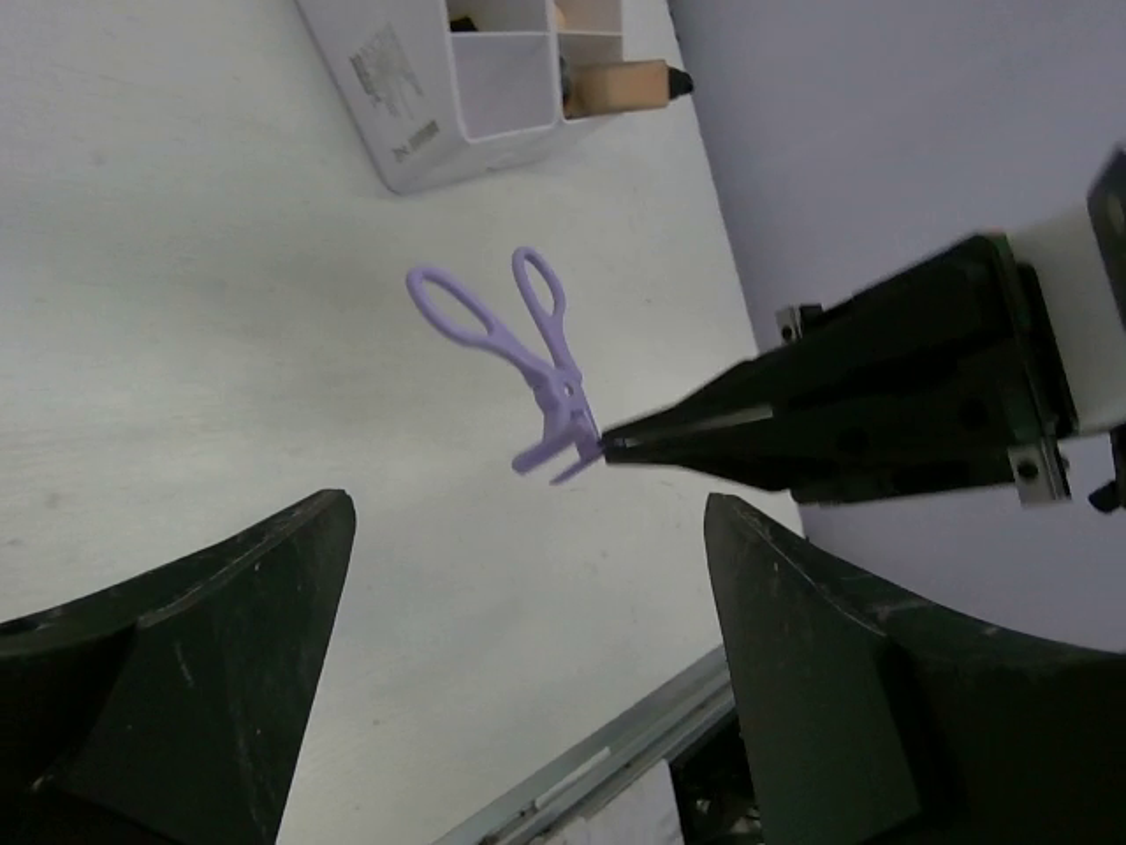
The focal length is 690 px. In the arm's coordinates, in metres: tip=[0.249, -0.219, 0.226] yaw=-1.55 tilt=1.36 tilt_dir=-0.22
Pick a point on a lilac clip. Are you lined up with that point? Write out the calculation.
Lilac clip: pixel (556, 386)
Spot straight below the gripper: (160, 592)
Error right in the picture ≈ 0.062 m
Error up in the picture ≈ 0.064 m
Picture right, in the arm's axes = (cos(yaw), sin(yaw)) = (cos(-1.55), sin(-1.55)) = (0.021, -1.000)
Picture up, in the arm's axes = (-sin(yaw), cos(yaw)) = (1.000, 0.021)
Move = error right × picture right + error up × picture up = 0.062 × (0.021, -1.000) + 0.064 × (1.000, 0.021) = (0.065, -0.061) m
New position = tip + move = (0.249, -0.219) + (0.065, -0.061) = (0.314, -0.280) m
Length of the move = √(0.065² + (-0.061)²) = 0.089 m
Lined up (within 0.02 m)? 0.089 ≥ 0.02, so no
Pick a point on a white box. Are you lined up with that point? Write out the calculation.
White box: pixel (451, 106)
Spot straight below the gripper: (160, 592)
Error right in the picture ≈ 0.064 m
Error up in the picture ≈ 0.250 m
Picture right, in the arm's axes = (cos(yaw), sin(yaw)) = (cos(-1.55), sin(-1.55)) = (0.021, -1.000)
Picture up, in the arm's axes = (-sin(yaw), cos(yaw)) = (1.000, 0.021)
Move = error right × picture right + error up × picture up = 0.064 × (0.021, -1.000) + 0.250 × (1.000, 0.021) = (0.251, -0.059) m
New position = tip + move = (0.249, -0.219) + (0.251, -0.059) = (0.500, -0.278) m
Length of the move = √(0.251² + (-0.059)²) = 0.258 m
Lined up (within 0.02 m)? 0.258 ≥ 0.02, so no
